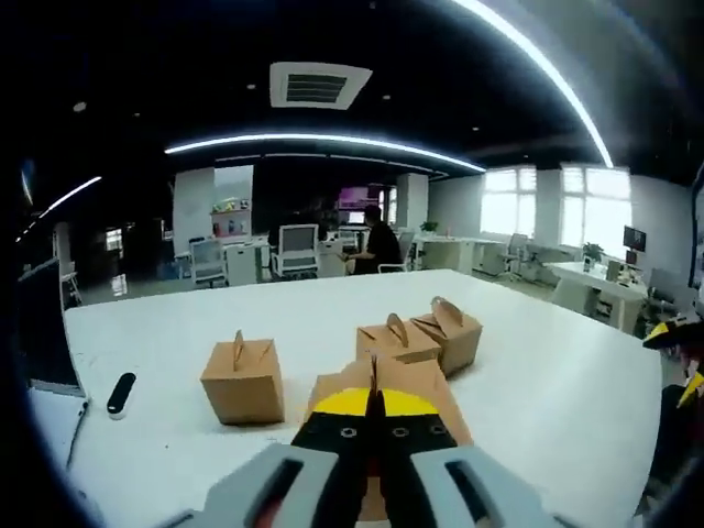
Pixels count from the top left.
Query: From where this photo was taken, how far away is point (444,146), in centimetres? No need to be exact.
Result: Estimated at 398 centimetres.
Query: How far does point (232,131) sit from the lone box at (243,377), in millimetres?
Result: Looks like 3932 millimetres.
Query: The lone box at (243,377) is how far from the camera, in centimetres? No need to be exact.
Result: About 23 centimetres.
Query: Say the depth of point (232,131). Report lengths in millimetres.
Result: Point (232,131) sits about 2561 millimetres away.
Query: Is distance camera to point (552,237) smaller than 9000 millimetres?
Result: Yes
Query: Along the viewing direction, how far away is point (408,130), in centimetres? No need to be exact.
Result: I'd estimate 336 centimetres.
